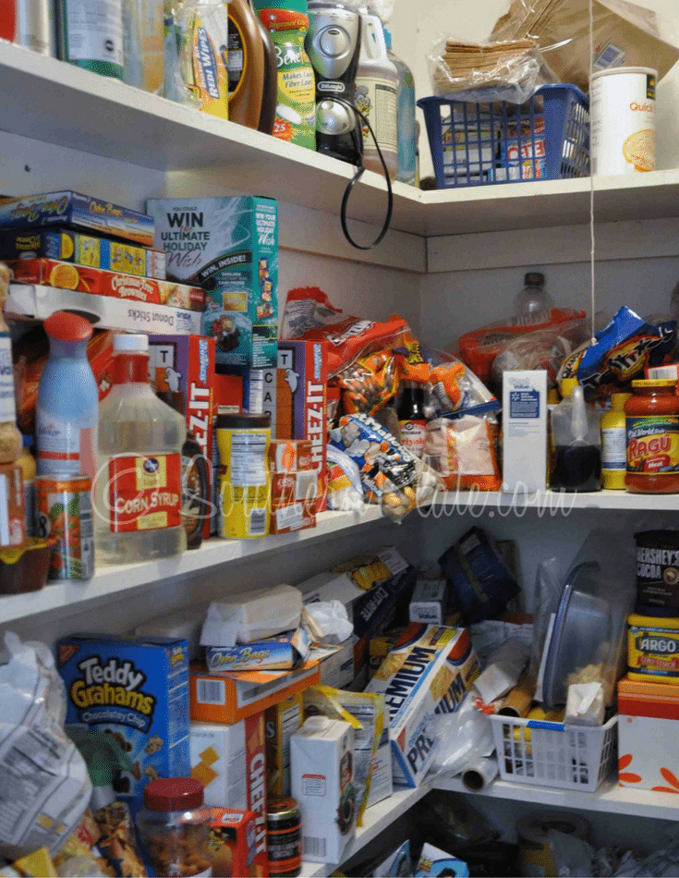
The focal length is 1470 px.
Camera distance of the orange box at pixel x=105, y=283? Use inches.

61.0 in

